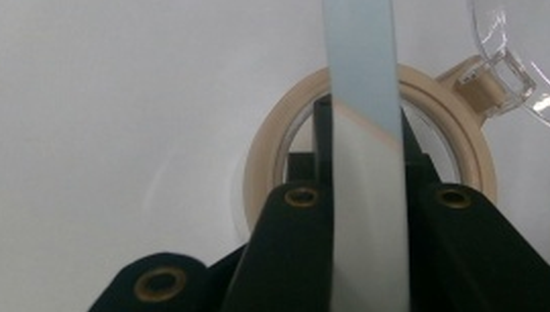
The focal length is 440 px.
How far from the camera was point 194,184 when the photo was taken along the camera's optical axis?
215mm

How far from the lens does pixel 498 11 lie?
0.379ft

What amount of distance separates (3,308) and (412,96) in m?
0.185

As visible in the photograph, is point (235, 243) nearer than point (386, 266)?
No

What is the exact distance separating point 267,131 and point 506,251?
3.06 inches

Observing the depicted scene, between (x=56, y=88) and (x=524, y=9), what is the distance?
0.879 feet

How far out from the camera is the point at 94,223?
206mm

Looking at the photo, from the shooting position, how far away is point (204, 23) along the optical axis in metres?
0.227

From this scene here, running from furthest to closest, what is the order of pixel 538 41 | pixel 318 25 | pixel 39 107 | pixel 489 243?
pixel 538 41 → pixel 318 25 → pixel 39 107 → pixel 489 243

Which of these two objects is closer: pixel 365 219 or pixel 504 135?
pixel 365 219

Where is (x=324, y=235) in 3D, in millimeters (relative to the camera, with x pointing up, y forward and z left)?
(-13, 70, -8)

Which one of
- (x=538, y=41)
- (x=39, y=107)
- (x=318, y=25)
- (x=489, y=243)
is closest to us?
(x=489, y=243)

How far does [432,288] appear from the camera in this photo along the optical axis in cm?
6.8

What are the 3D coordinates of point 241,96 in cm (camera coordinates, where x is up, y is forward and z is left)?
(3.0, 22.4, 1.6)

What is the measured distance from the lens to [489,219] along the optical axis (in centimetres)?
7.0

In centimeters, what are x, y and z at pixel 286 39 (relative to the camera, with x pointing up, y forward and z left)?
(6.1, 23.2, -0.6)

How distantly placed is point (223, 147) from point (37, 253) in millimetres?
90

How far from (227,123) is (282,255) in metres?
0.160

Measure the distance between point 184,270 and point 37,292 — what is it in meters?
0.163

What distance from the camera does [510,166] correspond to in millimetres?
242

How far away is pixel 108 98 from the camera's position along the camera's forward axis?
0.705 feet

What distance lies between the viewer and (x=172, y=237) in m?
0.210

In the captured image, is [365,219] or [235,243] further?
[235,243]
